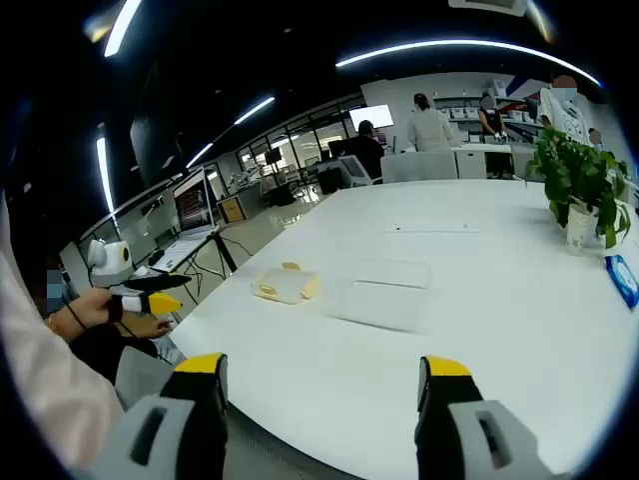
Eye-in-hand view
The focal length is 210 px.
Pixel (374,299) lies at roughly 38.6 cm from the camera.
Pixel (344,296) lies at roughly 42.3 cm from the camera.
Pixel (244,247) lies at roughly 298.4 cm from the camera.
Pixel (200,313) lies at roughly 52.4 cm from the camera.
Pixel (438,349) lies at roughly 24.8 cm from the camera.
Pixel (338,236) lies at roughly 68.0 cm from the camera.
The distance between the lens and pixel (408,167) is 103.0 cm.
distance from pixel (408,167) to pixel (338,236) is roughly 70.4 cm
